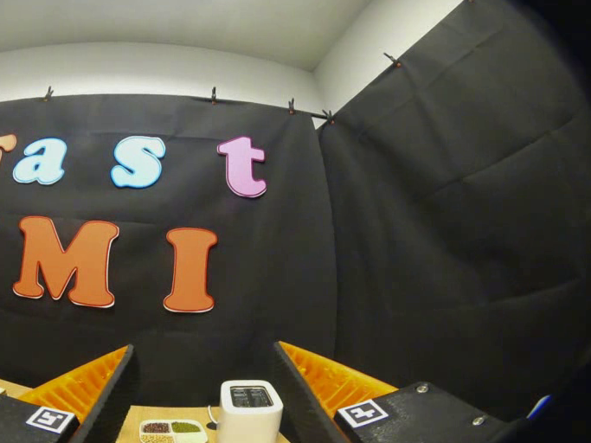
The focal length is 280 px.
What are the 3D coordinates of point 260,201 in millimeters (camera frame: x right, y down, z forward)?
(-144, -94, 1128)

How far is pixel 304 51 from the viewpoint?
2.441 metres

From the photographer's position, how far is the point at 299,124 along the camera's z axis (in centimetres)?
141.3

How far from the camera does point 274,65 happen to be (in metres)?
2.530

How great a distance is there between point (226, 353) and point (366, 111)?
1271 mm

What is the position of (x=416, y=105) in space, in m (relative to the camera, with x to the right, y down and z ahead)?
(0.499, -0.474, 0.896)

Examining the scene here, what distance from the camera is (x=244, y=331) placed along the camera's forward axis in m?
0.906

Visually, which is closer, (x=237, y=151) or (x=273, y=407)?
(x=273, y=407)

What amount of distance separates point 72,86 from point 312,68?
8.123 ft

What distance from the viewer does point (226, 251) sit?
0.976 meters

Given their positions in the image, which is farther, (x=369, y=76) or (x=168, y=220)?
(x=369, y=76)

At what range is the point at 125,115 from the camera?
0.985m

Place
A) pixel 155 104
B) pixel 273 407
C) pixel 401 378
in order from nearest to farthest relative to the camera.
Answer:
pixel 273 407
pixel 401 378
pixel 155 104

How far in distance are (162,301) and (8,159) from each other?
3.132 feet

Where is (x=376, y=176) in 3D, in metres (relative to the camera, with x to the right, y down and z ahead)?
(0.344, -0.203, 1.097)

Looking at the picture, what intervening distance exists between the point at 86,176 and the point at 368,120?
1.220m

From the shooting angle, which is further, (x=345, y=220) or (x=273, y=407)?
(x=345, y=220)

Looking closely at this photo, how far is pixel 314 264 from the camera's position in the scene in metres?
1.102

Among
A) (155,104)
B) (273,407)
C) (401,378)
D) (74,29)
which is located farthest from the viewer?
(74,29)

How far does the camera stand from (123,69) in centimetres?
168.0

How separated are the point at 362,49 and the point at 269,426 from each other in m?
2.685

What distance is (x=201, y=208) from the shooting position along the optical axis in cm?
98.5

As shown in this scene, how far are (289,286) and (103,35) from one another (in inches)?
112.40
